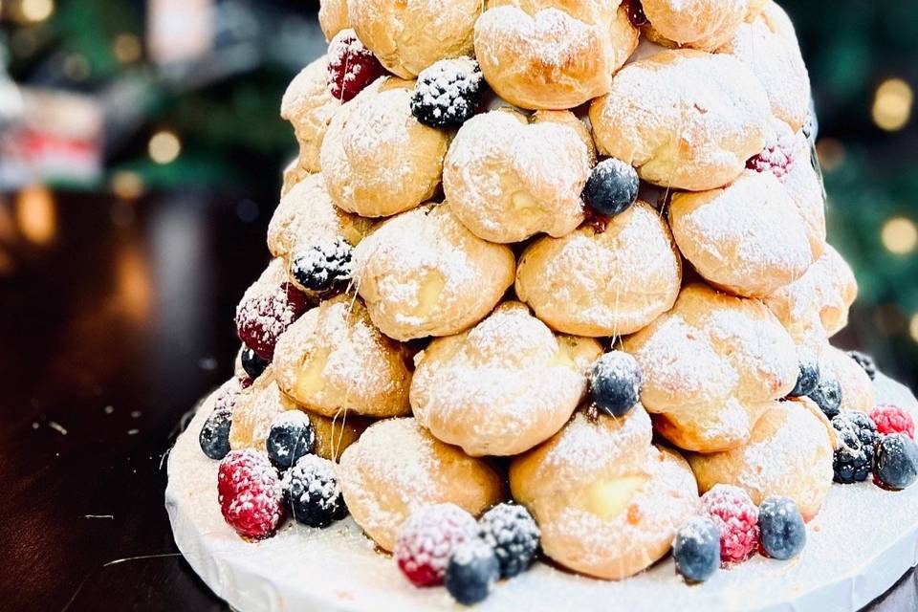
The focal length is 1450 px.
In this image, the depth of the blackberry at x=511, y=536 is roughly 37.3 centimetres.
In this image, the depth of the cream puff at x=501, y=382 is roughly 37.6 centimetres.
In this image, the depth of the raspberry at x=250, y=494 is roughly 39.7 centimetres.
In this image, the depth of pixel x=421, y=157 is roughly 39.6 centimetres.
